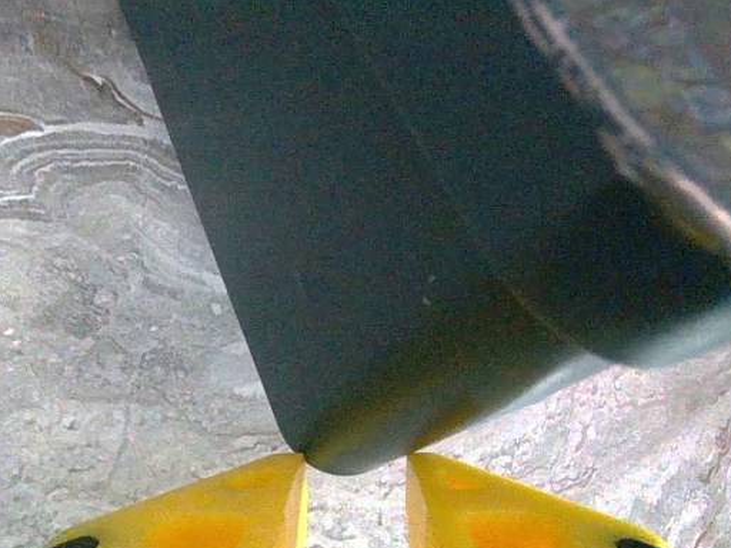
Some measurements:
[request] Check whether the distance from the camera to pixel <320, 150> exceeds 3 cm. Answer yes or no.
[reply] Yes.
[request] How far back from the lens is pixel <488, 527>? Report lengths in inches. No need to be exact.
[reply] 3 in.
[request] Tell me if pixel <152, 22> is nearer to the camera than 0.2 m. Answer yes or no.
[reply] Yes.
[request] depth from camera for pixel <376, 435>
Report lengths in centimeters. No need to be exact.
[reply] 8 cm.
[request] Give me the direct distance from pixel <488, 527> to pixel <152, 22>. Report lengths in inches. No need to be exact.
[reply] 4 in.
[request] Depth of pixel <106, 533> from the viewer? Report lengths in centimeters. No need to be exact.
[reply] 6 cm.
